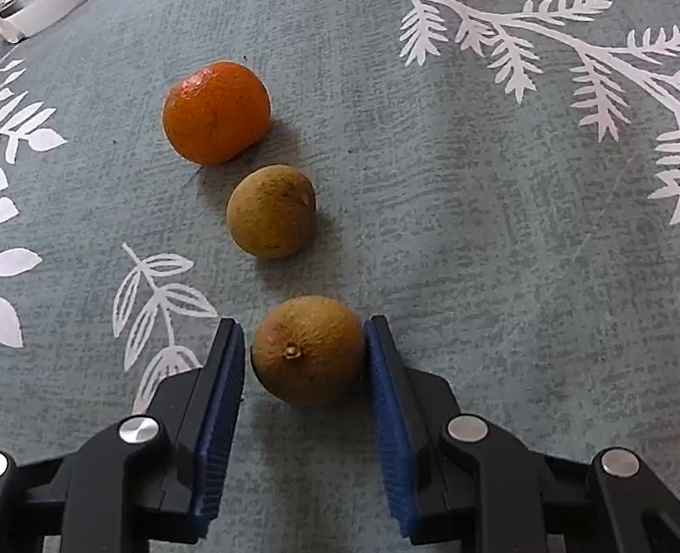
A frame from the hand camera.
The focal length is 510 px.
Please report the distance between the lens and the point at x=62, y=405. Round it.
0.15m
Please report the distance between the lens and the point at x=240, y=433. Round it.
0.13m
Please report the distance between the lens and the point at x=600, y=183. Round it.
0.13m
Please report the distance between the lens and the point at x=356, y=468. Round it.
0.12m
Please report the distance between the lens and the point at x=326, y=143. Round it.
0.17m
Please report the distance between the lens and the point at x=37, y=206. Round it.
0.21m
